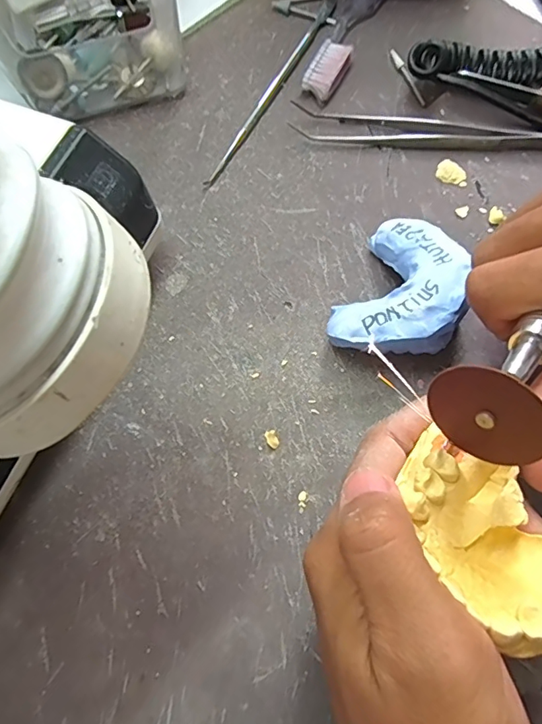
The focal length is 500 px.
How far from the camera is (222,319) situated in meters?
0.236

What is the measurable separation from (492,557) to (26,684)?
170 millimetres

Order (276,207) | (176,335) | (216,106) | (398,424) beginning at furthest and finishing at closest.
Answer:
(216,106) → (276,207) → (176,335) → (398,424)

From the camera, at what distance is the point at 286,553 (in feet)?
0.642

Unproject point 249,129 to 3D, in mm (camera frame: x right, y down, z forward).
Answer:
(-11, -125, 273)

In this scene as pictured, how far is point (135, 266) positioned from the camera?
0.367 feet

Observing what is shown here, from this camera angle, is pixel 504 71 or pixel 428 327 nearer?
pixel 428 327

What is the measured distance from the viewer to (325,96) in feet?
0.917

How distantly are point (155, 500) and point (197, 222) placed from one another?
0.138 metres

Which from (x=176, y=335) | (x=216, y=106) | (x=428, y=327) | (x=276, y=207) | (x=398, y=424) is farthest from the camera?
(x=216, y=106)

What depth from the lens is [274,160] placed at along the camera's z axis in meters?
0.270

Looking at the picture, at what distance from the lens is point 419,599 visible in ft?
0.371

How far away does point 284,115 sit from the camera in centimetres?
28.1

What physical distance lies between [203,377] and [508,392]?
0.135m

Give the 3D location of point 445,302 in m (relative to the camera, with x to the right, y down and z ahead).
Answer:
(0.070, -0.024, 0.199)

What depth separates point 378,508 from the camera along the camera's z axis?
0.411 ft

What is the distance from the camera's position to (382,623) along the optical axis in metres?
0.115

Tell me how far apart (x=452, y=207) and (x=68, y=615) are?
0.252m

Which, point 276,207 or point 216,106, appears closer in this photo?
point 276,207

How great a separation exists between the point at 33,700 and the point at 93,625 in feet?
0.099

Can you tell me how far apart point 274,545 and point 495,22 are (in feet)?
1.071

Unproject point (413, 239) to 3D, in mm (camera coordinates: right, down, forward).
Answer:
(63, -54, 220)
